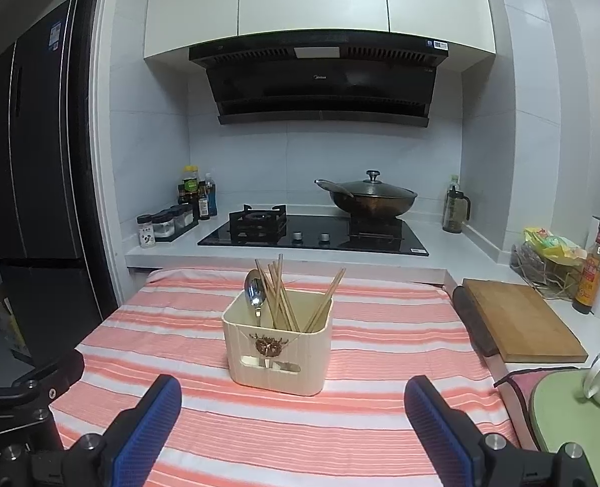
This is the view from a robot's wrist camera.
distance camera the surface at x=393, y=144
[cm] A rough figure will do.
127
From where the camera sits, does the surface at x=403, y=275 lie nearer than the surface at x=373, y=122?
Yes
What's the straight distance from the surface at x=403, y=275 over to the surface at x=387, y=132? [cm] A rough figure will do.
73
